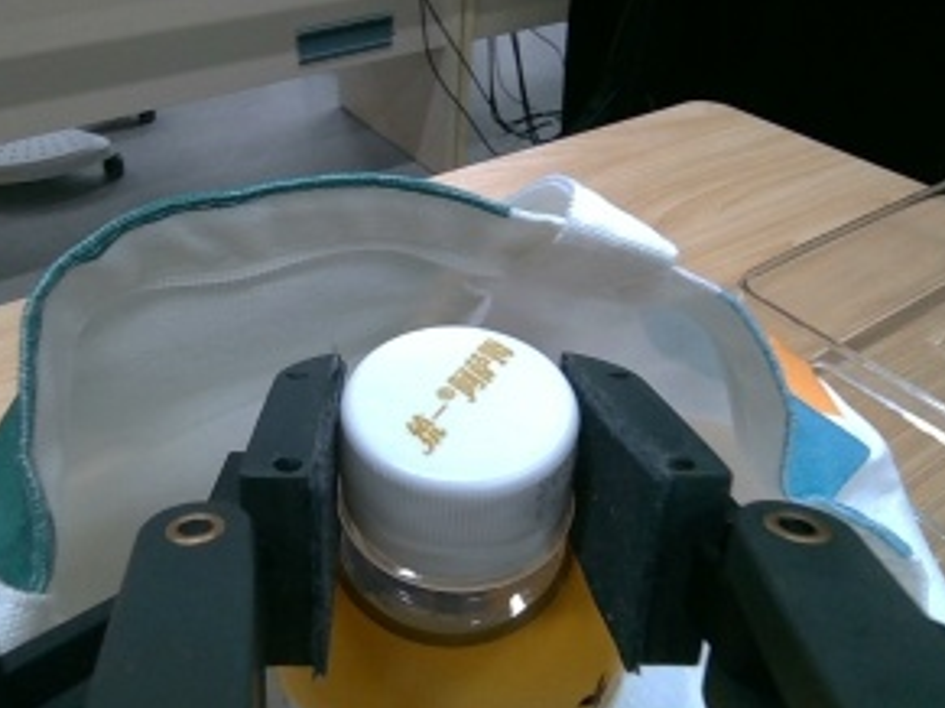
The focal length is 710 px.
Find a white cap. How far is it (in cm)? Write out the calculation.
Pixel: (459, 404)
Opposite edges: (459, 329), (459, 586)
Apparent span = 586 - 329 = 257 px
Real span ≈ 3.1 cm
Depth = focal length · real span / apparent span = 710 · 3.1 / 257 = 8.6 cm
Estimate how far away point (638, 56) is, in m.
1.31
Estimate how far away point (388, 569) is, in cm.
8.1
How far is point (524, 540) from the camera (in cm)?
7.8
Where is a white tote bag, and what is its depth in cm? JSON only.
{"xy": [225, 284], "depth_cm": 14.4}
